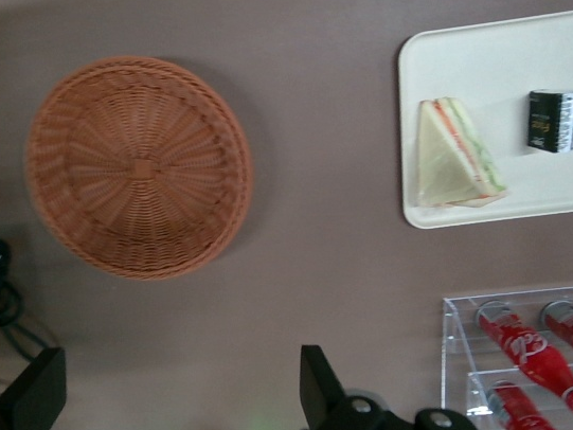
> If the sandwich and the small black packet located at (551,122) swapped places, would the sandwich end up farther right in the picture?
Yes.
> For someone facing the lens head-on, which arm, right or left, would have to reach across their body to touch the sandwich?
Right.
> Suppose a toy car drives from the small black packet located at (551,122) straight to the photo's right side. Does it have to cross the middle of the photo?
No.
